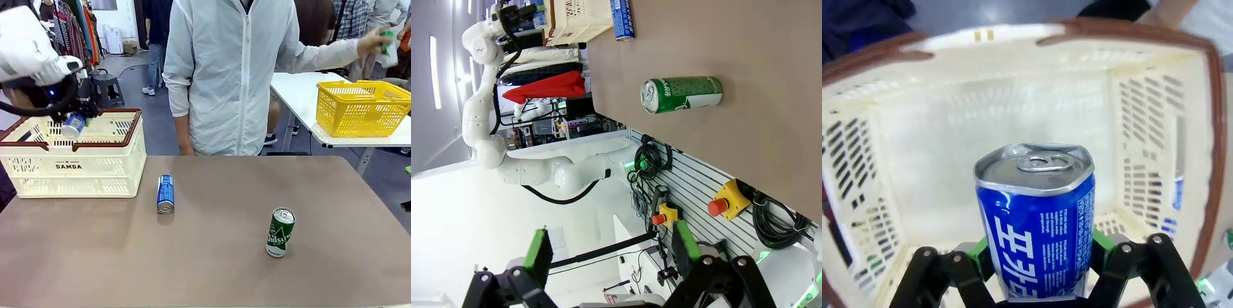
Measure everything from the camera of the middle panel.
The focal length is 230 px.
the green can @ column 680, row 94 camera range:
322 millimeters
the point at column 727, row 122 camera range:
358 millimeters
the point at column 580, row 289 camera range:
2284 millimeters
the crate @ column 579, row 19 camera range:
614 millimeters
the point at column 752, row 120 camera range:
305 millimeters
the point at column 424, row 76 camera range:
2153 millimeters
